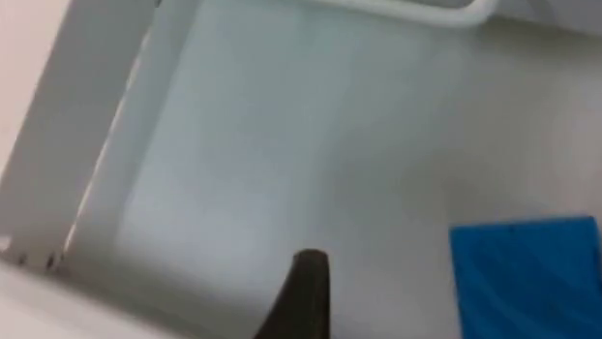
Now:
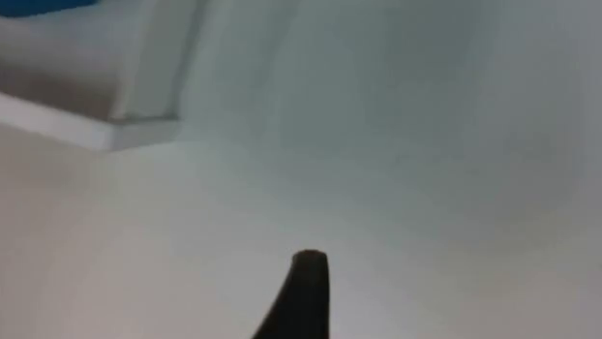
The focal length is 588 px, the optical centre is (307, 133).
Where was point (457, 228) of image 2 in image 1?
out of view
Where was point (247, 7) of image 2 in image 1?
out of view
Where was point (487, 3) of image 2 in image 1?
out of view
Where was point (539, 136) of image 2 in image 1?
out of view
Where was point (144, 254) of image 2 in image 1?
out of view
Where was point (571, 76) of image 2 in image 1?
out of view
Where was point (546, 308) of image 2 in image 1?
out of view
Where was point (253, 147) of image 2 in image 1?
out of view
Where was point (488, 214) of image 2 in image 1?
out of view
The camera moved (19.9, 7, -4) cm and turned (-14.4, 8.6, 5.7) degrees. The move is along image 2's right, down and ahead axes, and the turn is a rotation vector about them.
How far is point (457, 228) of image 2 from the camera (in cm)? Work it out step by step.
Match in image 1: out of view, so can't triangulate
Depth ≈ 30.0 cm
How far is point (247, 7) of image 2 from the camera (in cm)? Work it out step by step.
Match in image 1: out of view, so can't triangulate
Depth ≈ 32.0 cm
